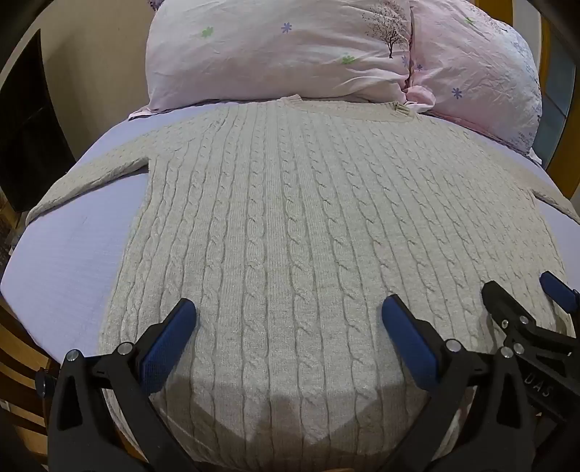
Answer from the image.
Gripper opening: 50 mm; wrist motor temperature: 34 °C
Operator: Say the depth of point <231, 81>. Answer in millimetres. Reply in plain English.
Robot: About 315 mm.
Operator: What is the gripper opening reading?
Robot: The gripper opening reads 50 mm.
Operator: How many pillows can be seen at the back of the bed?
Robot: Two pillows
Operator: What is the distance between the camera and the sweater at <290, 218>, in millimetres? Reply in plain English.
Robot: Its depth is about 155 mm.
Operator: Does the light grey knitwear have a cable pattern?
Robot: Yes, it has cable-knit lines running down it.
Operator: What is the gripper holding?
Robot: Nothing, its fingers are open
